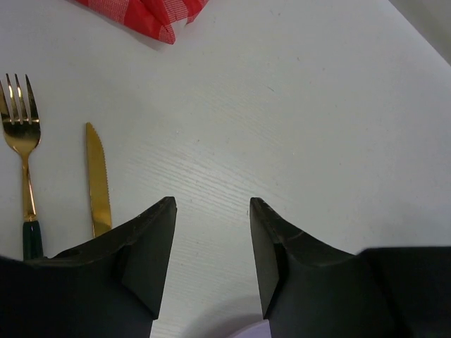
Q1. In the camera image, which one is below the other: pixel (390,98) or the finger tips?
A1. the finger tips

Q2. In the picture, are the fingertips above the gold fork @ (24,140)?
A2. no

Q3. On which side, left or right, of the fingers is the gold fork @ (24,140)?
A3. left

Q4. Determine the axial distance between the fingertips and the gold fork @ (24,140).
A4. 7.1 cm

